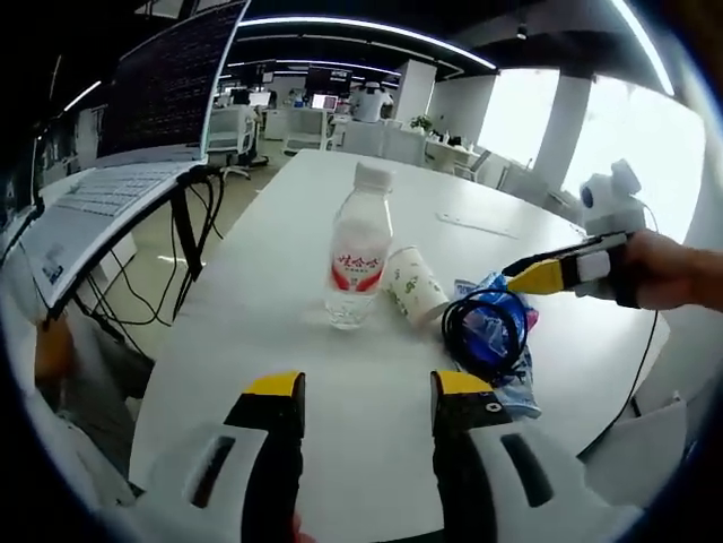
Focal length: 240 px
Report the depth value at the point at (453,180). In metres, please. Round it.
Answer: Approx. 1.01 metres
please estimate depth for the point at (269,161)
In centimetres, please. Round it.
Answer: Approx. 320 centimetres
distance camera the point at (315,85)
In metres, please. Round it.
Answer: Approx. 2.49 metres
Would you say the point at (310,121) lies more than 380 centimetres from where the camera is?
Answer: No
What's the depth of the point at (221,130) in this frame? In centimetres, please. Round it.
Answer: Approx. 198 centimetres
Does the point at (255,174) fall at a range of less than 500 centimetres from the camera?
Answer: Yes
